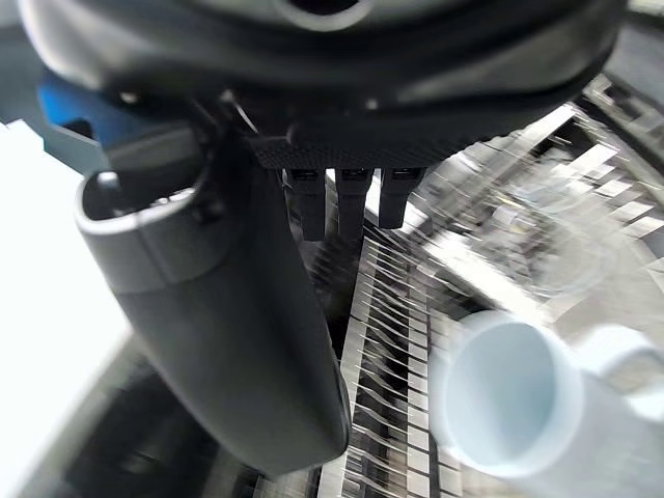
### Distance between the spot at pixel x=310, y=404 and the spot at pixel x=276, y=384 please
Report lengths in m. A rough figure will do. Number only.
0.02

### How much farther into the scene does the spot at pixel x=310, y=404 lie than the spot at pixel x=271, y=374 (m)? A rough figure will do. Number only.
0.02

### I'd like the distance from the camera to the spot at pixel x=170, y=267. Report lengths in m. A rough figure will do. Number only.
0.05

